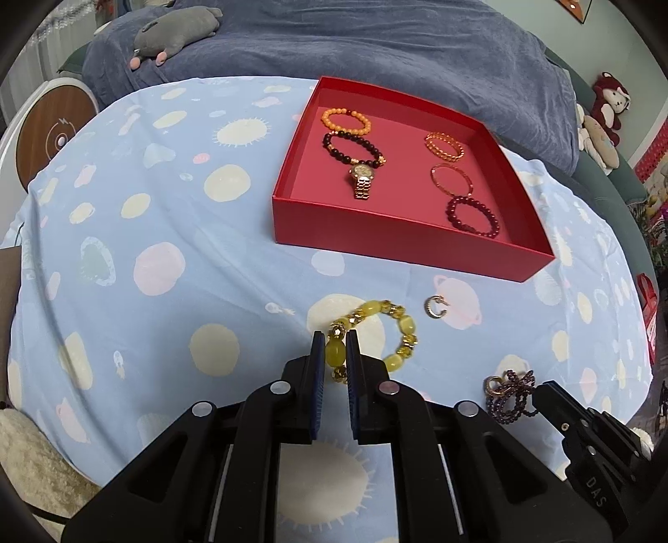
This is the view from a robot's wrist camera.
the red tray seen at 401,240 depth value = 17.2 cm
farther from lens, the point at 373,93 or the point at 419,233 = the point at 373,93
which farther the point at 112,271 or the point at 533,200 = the point at 533,200
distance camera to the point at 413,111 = 29.1 cm
